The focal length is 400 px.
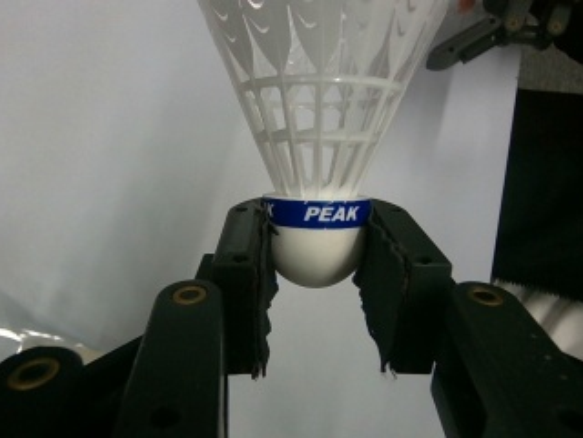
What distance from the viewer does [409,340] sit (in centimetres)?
7.8

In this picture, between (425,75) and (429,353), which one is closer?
(429,353)

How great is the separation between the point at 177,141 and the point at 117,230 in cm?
8.2

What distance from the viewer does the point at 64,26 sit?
0.322 meters

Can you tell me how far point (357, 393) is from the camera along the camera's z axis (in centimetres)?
27.6

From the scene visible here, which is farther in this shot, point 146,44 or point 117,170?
point 146,44

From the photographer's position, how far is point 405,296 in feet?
0.247

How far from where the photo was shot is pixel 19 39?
1.038ft

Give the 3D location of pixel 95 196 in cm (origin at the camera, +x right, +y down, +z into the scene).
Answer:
(-14.8, -1.7, 29.2)

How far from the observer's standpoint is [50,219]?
28.5 centimetres

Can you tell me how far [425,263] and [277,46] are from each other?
48mm

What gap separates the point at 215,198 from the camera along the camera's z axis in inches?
11.77

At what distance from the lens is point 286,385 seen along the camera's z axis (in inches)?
10.73

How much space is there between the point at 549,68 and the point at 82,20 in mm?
1137

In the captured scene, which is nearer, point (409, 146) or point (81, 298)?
point (81, 298)

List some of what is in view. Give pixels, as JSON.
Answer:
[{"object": "white plastic shuttlecock", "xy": [319, 137]}]

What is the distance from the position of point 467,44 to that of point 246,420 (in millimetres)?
278

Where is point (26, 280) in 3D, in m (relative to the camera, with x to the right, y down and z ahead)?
(-0.189, 0.044, 0.274)
